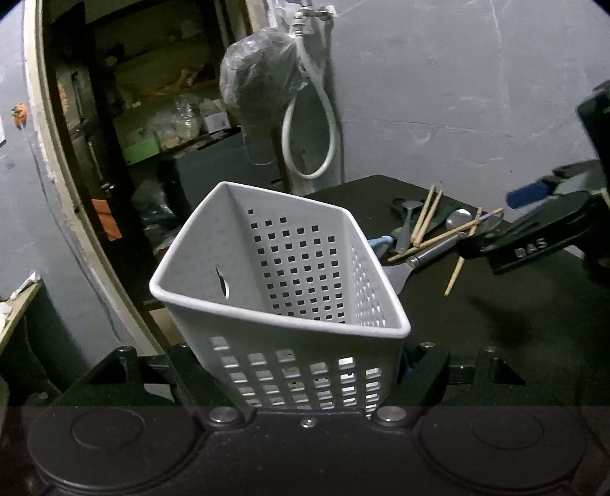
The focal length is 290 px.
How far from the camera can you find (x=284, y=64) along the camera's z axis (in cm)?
61.8

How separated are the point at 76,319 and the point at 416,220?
3.492 feet

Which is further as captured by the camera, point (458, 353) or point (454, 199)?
point (454, 199)

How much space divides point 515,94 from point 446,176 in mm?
236

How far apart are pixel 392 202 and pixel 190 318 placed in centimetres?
49.5

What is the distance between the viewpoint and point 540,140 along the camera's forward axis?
0.29 meters

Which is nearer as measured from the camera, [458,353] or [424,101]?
[458,353]

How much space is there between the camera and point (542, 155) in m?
0.29

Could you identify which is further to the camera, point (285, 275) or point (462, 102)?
point (462, 102)

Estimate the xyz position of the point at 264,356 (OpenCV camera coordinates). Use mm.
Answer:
(-14, 38, 94)

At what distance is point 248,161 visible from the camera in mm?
1188

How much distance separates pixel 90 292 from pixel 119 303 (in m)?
0.12

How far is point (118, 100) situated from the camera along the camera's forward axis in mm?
1469

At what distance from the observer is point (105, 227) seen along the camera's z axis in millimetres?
1375

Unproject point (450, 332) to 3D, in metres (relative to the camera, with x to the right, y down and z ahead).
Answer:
(0.145, 0.082, 0.250)

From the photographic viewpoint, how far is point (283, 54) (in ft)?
1.98

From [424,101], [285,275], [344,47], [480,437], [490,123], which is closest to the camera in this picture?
[480,437]

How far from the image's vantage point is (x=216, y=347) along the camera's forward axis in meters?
0.09

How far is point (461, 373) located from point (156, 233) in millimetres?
1760

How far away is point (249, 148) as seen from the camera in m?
1.17

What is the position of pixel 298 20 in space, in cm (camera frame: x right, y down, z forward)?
(-1.9, -58.1, 56.1)

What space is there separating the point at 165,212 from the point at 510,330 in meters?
1.78

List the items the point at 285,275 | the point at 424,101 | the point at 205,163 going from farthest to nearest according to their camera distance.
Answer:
the point at 205,163 > the point at 424,101 > the point at 285,275
